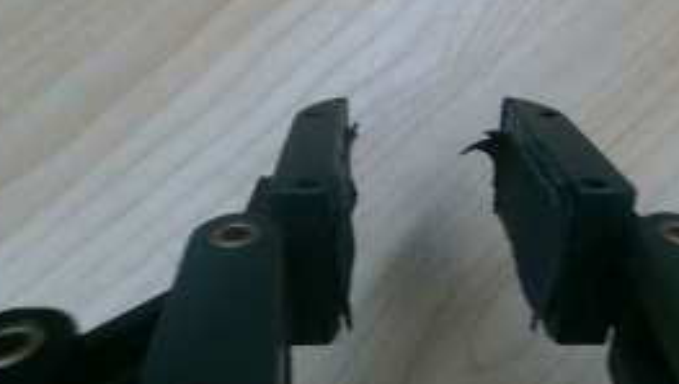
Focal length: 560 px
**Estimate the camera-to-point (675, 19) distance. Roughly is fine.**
134 millimetres

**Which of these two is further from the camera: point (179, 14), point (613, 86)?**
point (179, 14)

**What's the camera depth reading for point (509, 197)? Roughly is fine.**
98 millimetres

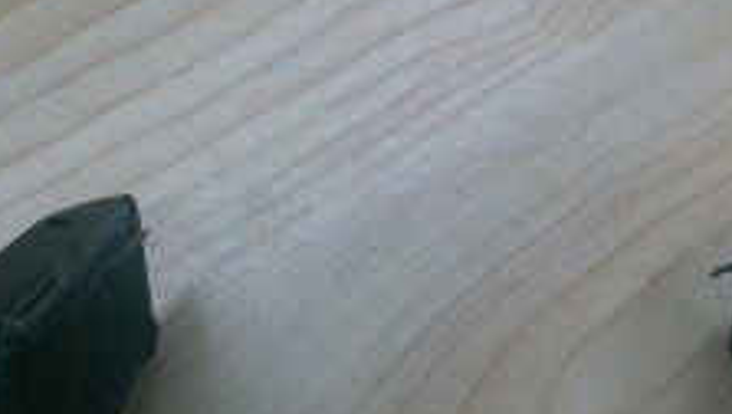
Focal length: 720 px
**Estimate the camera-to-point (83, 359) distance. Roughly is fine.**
75 millimetres

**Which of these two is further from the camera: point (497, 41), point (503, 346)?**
point (497, 41)

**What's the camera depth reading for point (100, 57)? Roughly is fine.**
127 millimetres

